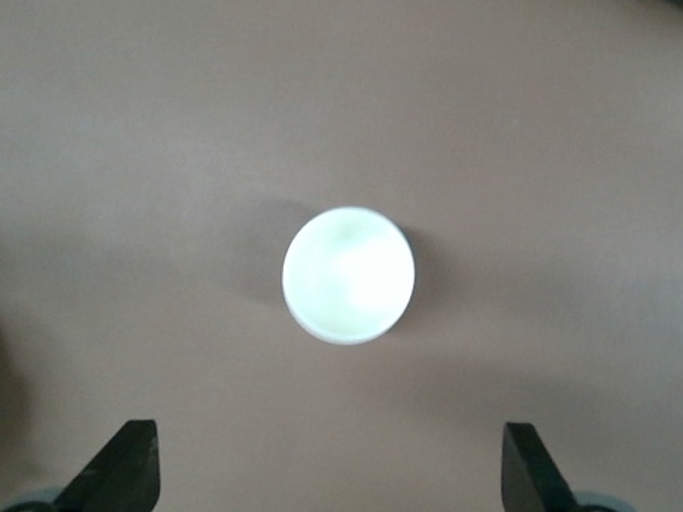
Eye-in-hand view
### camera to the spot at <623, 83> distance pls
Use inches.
16.0 in

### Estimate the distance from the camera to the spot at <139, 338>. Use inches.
17.2 in

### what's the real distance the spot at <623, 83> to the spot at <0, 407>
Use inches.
20.3 in

